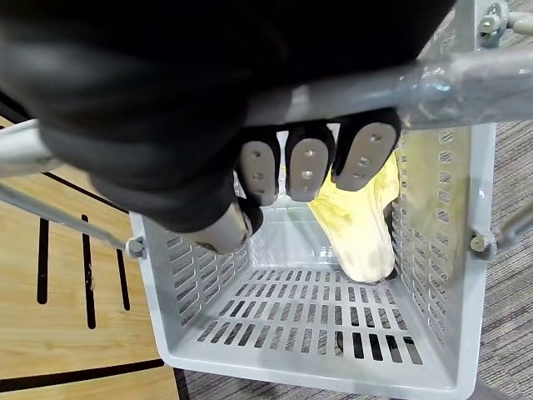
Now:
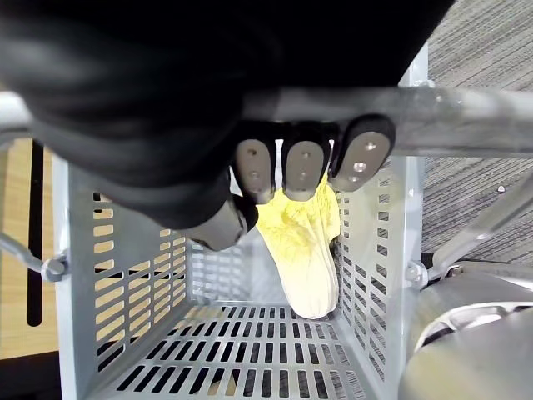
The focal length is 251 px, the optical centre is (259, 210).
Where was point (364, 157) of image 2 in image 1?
on the gripper
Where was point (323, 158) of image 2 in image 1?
on the gripper
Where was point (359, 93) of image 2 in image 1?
on the gripper
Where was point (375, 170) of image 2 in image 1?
on the gripper
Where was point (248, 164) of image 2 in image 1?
on the gripper
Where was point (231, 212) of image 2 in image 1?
on the gripper
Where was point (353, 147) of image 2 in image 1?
on the gripper
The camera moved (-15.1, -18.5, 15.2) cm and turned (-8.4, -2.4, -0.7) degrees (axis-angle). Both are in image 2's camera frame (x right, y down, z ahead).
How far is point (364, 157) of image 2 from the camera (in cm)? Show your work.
In image 1: it moves with the camera, so can't triangulate
Estimated depth ≈ 7.5 cm
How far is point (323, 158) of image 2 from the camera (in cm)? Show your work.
In image 1: it moves with the camera, so can't triangulate
Estimated depth ≈ 7.5 cm
